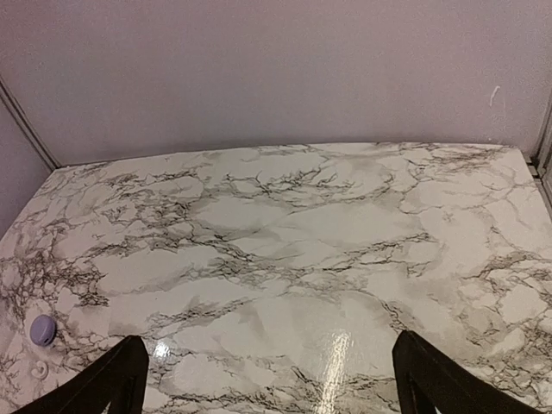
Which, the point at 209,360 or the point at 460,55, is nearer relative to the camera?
the point at 209,360

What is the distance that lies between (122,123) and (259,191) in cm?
36.8

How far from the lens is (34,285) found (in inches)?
16.02

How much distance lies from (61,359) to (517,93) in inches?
28.51

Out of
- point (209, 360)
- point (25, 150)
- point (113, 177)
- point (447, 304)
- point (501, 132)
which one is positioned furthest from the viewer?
point (25, 150)

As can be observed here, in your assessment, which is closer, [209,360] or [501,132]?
[209,360]

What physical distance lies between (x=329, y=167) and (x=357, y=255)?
15.4cm

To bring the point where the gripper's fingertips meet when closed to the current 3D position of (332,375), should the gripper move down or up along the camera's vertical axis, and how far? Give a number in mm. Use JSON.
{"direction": "down", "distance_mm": 97}

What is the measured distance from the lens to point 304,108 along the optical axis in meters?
0.437

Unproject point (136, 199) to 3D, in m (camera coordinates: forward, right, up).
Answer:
(0.488, -0.231, 0.010)

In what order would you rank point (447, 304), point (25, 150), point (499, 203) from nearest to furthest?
point (447, 304) → point (499, 203) → point (25, 150)

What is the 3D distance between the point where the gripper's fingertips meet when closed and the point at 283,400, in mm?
174

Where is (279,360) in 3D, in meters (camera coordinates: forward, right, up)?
(0.249, 0.010, -0.142)

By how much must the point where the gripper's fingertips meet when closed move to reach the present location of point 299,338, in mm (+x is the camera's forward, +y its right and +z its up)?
(166, 28, -73)

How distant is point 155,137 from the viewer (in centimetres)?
57.1

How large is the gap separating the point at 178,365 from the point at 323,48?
0.421 meters

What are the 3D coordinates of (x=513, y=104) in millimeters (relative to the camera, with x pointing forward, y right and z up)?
(310, 353, 145)

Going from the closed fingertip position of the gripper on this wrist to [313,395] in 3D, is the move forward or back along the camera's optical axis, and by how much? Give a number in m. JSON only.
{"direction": "forward", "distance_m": 0.125}

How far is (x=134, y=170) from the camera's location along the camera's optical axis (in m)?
0.565

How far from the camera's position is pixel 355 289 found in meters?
0.279

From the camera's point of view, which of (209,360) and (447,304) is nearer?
(447,304)

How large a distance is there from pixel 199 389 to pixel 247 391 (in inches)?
1.93

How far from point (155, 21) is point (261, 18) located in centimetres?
17.4

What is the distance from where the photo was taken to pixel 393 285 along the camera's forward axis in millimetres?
270

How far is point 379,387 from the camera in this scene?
20.7 centimetres

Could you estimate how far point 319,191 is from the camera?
38.7 cm

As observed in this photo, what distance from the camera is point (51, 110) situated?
600 mm
